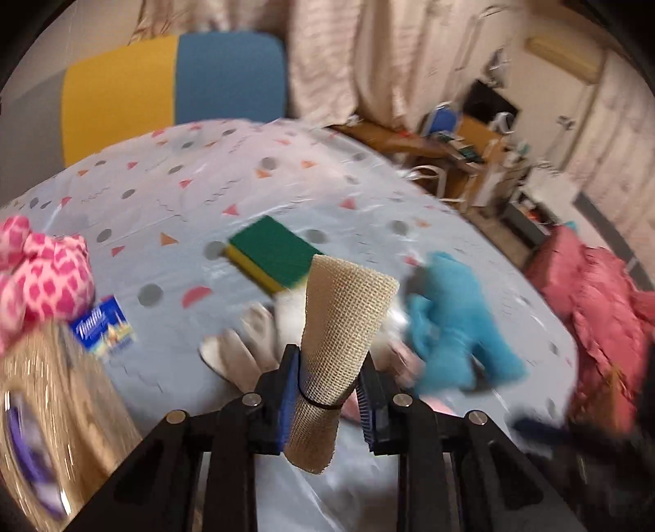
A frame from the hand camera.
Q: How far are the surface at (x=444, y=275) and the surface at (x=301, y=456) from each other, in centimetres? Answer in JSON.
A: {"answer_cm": 26.9}
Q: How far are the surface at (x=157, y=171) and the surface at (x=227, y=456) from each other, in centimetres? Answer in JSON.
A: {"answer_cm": 50.7}
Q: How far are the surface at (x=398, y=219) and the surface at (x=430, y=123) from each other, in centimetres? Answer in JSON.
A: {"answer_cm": 119.5}
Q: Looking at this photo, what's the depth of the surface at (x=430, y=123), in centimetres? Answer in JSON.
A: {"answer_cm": 111.8}
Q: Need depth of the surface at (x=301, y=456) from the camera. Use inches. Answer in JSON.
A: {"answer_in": 4.3}
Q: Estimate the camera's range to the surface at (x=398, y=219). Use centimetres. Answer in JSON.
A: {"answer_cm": 38.7}
